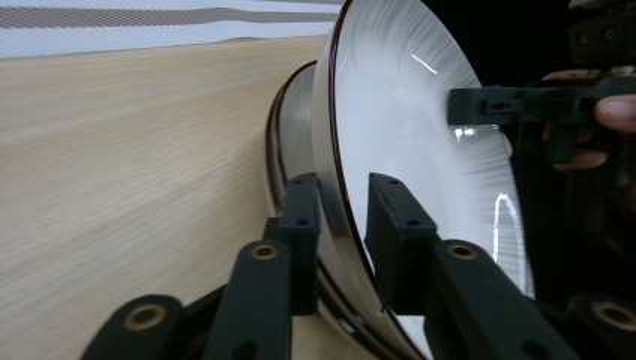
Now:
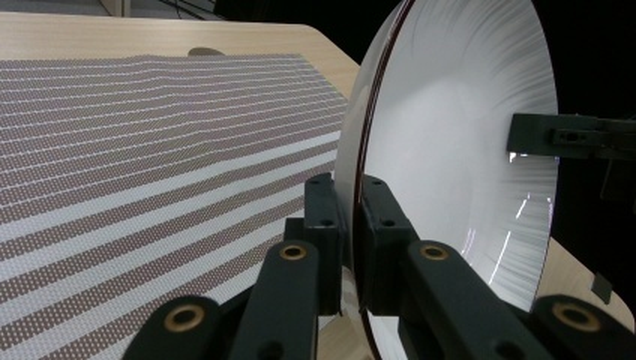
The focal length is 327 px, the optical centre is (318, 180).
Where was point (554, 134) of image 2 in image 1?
moved
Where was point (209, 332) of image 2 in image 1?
on the gripper
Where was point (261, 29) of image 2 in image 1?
out of view
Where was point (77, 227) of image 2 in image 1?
out of view
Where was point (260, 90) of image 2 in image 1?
out of view
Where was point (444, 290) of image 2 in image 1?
on the gripper
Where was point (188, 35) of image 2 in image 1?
out of view
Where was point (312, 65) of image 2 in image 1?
out of view
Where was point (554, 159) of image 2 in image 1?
moved
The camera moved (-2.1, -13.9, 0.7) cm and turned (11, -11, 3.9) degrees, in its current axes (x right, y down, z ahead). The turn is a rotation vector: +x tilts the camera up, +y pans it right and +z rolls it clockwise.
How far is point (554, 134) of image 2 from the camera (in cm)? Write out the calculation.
Match in image 1: it moved, so can't triangulate
Estimated depth ≈ 18.4 cm
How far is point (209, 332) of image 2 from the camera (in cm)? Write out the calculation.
Match in image 1: it moves with the camera, so can't triangulate
Estimated depth ≈ 5.3 cm
